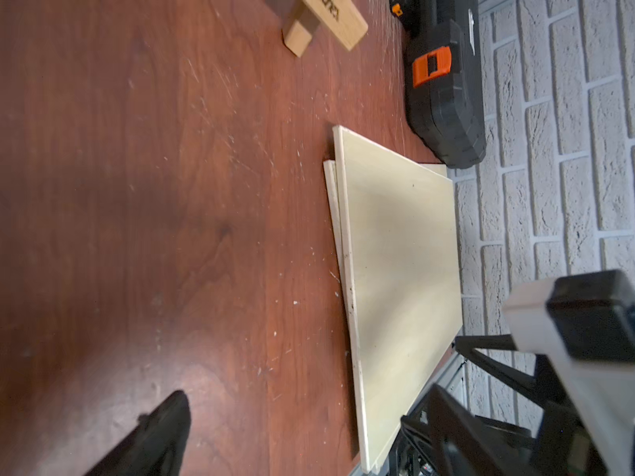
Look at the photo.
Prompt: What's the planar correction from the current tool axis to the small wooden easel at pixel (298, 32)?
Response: Left 0.009 meters; up 0.133 meters

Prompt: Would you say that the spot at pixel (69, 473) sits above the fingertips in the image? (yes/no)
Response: No

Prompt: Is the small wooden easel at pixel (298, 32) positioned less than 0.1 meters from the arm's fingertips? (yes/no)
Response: No

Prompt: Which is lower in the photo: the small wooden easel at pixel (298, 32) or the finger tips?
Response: The finger tips

